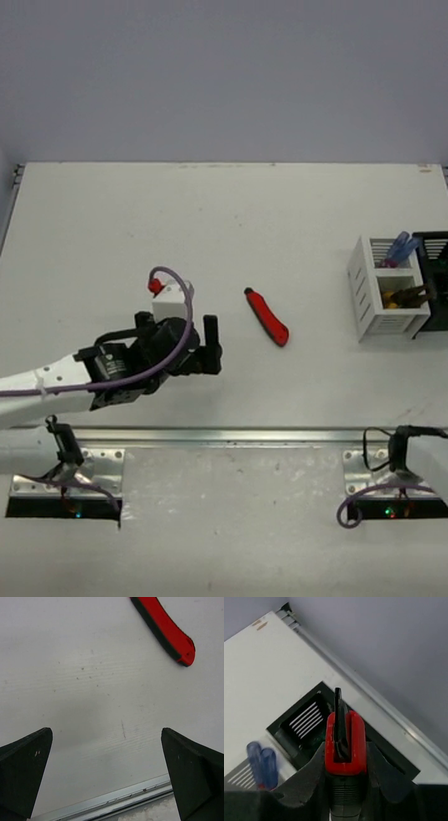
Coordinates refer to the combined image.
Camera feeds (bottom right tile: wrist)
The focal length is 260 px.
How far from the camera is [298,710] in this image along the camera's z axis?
0.367 metres

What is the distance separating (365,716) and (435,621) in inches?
9.26

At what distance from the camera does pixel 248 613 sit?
0.602 metres

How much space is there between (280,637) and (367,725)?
357 mm

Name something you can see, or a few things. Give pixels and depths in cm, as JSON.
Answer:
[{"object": "white slatted container", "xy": [241, 775], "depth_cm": 36.2}, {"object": "black container", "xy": [308, 721], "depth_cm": 40.4}]

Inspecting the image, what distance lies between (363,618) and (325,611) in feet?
0.416

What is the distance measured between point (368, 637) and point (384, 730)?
0.562 feet

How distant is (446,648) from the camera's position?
0.305 m

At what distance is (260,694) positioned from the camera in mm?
533

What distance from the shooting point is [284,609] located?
0.651 meters

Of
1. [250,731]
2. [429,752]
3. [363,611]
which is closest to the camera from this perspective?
[363,611]

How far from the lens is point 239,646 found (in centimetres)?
59.4

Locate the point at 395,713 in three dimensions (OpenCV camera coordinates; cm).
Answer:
(12.0, 1.0, 50.9)

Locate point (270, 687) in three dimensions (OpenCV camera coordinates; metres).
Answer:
(-0.135, -0.045, 0.538)

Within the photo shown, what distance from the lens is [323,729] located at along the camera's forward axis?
0.459 m

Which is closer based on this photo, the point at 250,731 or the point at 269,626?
the point at 250,731

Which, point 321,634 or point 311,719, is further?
point 321,634

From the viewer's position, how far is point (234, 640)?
604 millimetres
